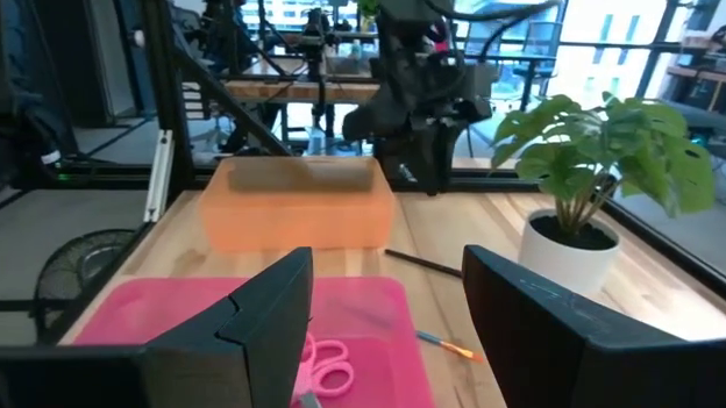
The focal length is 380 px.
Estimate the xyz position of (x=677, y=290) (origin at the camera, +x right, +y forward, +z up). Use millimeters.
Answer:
(386, 466, -106)

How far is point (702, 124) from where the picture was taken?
2.863m

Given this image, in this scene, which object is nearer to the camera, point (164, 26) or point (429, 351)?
point (429, 351)

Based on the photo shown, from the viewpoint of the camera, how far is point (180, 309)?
1.149 ft

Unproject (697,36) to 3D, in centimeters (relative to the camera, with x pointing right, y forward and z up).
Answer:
(280.2, 317.1, 140.2)

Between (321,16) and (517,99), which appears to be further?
(517,99)

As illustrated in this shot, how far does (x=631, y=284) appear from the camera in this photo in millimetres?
473

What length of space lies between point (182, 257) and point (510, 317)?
1.586 ft

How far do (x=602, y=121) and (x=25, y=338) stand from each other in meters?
1.887

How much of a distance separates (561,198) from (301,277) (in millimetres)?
350

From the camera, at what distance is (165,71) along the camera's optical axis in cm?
55.9

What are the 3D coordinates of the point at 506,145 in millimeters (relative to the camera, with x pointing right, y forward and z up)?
(155, 412, 63)

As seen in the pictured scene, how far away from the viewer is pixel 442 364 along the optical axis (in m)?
0.356

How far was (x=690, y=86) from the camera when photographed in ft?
10.402

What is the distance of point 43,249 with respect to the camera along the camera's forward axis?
1886 millimetres

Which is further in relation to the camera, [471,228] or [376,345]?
[471,228]

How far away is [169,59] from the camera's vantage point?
55.3 cm

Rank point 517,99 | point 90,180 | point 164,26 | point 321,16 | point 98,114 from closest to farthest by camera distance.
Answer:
1. point 164,26
2. point 90,180
3. point 321,16
4. point 98,114
5. point 517,99

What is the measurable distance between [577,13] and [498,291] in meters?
5.021

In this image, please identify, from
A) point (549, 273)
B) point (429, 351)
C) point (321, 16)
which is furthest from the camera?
point (321, 16)

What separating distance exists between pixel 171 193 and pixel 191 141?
0.094 m

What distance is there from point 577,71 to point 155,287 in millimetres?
4956

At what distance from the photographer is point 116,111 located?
11.459 feet
